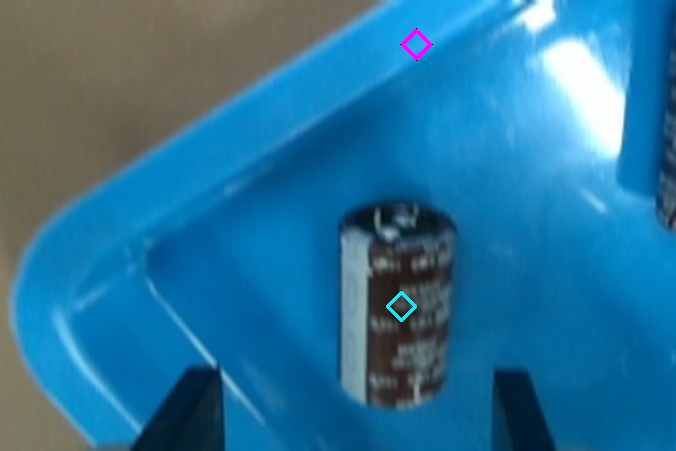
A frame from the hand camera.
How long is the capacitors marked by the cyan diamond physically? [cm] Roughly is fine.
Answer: 5cm
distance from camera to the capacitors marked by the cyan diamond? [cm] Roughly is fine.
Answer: 18cm
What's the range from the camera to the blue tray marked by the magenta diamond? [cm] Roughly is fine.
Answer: 16cm
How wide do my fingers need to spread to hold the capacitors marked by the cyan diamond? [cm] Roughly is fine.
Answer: 3cm
